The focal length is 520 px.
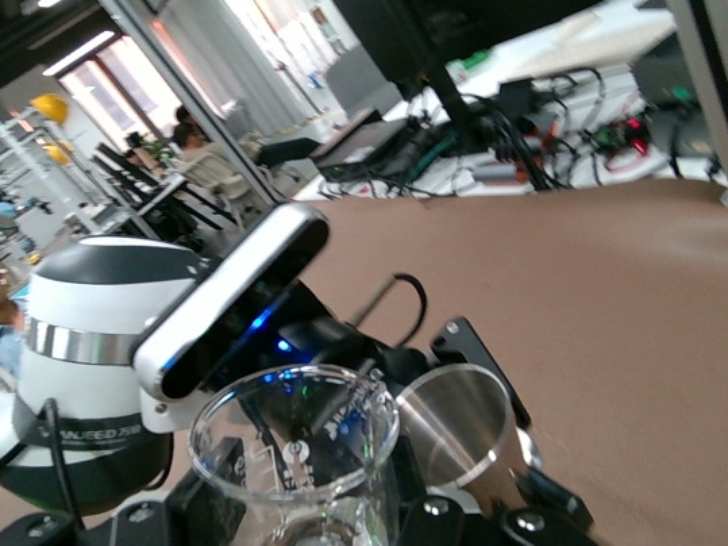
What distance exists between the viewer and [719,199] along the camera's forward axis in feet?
1.596

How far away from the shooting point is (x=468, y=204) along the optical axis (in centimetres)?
79.8

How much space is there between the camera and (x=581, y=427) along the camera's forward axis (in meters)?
0.402

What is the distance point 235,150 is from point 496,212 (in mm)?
863

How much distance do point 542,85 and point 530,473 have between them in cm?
96.1

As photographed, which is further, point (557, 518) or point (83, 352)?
point (83, 352)

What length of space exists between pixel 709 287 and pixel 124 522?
46.5cm

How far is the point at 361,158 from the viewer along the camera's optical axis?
1.178 m

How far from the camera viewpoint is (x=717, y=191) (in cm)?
49.4

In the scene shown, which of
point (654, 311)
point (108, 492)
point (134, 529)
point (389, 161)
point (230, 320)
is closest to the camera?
point (134, 529)

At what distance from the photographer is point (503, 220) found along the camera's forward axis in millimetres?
705

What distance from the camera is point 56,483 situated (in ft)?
0.893

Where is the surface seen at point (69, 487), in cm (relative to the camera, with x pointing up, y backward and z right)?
(-11.0, -26.2, -15.1)

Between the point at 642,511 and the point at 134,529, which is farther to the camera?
the point at 642,511

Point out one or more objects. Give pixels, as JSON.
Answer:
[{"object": "clear cup", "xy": [300, 462]}]

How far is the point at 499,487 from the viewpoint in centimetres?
17.5

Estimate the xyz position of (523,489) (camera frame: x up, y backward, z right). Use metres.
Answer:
(-0.076, -0.185, 0.056)

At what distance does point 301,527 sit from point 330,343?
165 millimetres
